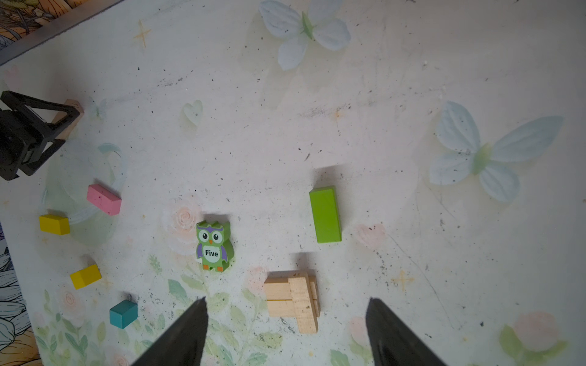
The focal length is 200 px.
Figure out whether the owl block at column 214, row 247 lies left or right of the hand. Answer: left
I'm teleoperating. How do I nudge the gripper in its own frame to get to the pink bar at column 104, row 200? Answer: left 31.6 centimeters / down 8.3 centimeters / forward 25.8 centimeters
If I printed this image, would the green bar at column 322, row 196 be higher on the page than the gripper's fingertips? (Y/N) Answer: Y
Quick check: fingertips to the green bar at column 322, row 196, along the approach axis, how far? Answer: 15.1 centimeters
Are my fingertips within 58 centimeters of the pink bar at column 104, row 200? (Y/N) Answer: Y
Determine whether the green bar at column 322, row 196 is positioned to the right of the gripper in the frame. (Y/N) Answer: Y
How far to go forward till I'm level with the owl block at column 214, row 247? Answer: 17.9 centimeters
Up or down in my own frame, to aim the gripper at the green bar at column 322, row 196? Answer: down
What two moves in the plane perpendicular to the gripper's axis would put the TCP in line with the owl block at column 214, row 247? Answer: left 10.5 centimeters / down 11.7 centimeters
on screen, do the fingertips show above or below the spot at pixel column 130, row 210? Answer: below
